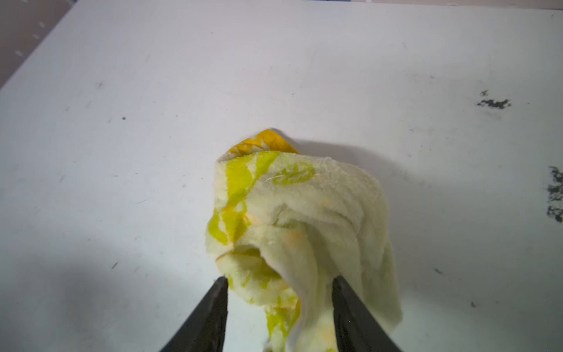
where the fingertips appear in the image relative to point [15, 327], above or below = Above.
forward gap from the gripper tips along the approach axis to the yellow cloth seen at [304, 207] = 49 millimetres.
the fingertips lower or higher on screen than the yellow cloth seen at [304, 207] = Lower.
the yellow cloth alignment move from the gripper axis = Right: 16 millimetres, then up: 9 millimetres.
